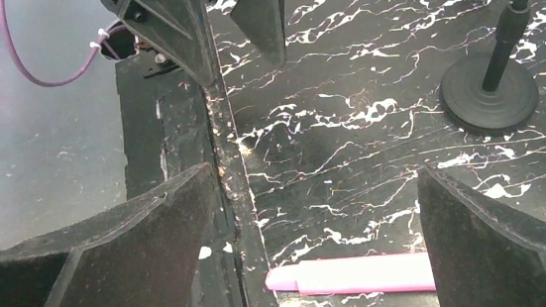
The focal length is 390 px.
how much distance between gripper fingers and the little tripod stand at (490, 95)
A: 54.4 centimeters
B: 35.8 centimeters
B: 35.8 centimeters
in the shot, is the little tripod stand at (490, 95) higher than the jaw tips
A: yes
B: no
A: yes
